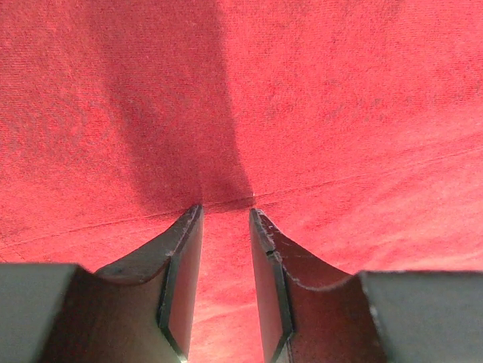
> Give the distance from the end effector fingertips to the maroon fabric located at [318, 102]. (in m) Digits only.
0.065
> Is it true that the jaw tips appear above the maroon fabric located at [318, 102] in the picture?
no
